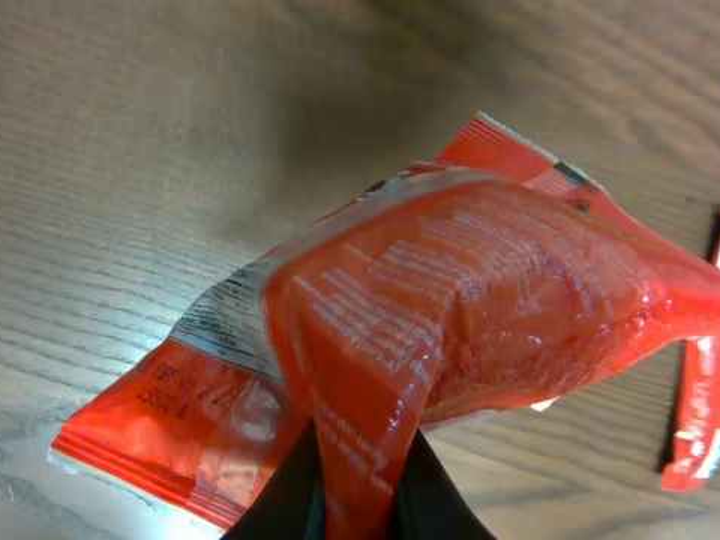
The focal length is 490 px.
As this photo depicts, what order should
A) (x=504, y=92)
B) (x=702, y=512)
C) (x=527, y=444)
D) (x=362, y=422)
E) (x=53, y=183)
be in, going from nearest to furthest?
(x=362, y=422) → (x=53, y=183) → (x=504, y=92) → (x=527, y=444) → (x=702, y=512)

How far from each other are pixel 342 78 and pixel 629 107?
0.143 meters

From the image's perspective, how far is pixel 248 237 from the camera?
0.710ft

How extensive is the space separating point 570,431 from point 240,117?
8.96 inches

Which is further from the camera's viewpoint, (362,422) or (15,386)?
(15,386)

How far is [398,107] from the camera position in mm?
221

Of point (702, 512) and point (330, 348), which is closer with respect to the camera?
point (330, 348)

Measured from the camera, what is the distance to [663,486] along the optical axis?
272mm

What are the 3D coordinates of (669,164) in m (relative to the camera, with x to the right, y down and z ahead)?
(0.158, -0.054, 0.249)

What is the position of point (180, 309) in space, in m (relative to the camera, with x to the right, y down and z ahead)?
(-0.080, 0.018, 0.215)

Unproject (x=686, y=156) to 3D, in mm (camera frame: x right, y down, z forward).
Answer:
(167, -58, 250)

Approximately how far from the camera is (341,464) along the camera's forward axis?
0.233 feet

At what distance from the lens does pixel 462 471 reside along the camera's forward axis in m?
0.250

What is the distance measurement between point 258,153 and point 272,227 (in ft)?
0.107

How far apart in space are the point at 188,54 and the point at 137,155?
0.047m

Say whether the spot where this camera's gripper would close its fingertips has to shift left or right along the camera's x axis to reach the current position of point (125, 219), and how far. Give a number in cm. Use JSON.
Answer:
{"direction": "left", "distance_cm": 9.8}

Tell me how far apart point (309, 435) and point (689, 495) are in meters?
0.293

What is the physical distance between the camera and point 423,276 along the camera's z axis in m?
0.088

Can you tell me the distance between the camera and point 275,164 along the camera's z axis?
215 millimetres

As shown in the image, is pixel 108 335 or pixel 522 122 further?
pixel 522 122

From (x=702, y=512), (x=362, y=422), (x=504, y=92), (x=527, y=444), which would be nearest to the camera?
(x=362, y=422)

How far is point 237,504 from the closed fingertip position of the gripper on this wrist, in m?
0.027

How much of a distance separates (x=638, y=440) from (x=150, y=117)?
0.965 ft

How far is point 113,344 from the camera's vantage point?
0.212 m

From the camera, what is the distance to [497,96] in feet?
0.751

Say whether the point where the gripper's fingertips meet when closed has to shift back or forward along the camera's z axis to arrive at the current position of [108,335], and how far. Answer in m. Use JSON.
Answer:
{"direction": "forward", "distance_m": 0.116}

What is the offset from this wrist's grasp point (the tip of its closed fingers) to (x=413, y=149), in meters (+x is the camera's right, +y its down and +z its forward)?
(0.027, -0.089, 0.130)
